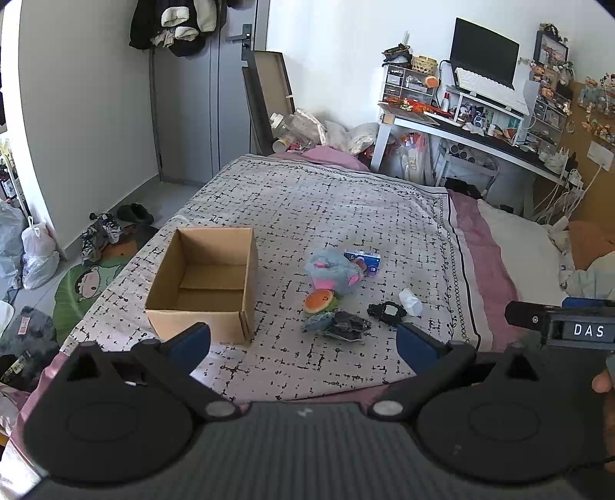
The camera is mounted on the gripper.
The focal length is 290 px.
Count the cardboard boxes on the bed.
One box

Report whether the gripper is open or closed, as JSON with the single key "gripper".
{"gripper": "open"}

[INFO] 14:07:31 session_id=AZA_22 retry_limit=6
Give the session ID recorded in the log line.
The session ID is AZA_22.

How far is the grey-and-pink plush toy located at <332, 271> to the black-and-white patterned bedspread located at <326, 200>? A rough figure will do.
362 mm

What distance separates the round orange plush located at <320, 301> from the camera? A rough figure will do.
472 mm

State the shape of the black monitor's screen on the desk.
Rectangular

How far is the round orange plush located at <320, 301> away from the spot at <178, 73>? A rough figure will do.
1626 mm

